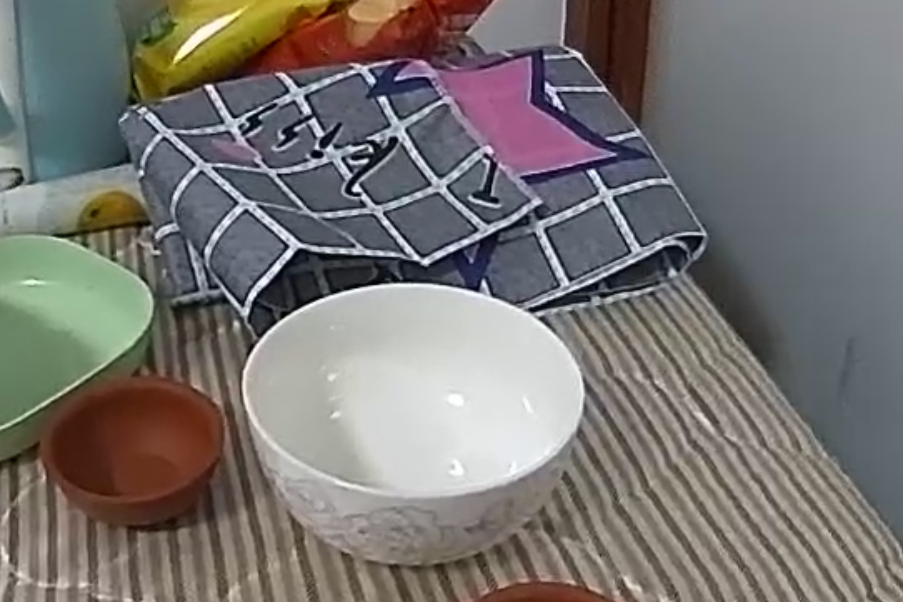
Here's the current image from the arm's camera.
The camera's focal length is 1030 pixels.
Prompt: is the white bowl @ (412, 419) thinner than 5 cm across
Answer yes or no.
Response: No.

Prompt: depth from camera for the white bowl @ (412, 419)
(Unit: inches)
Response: 16.2 in.

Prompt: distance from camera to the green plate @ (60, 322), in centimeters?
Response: 50.1 cm.

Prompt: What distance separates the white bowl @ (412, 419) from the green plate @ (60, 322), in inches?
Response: 7.8 in.

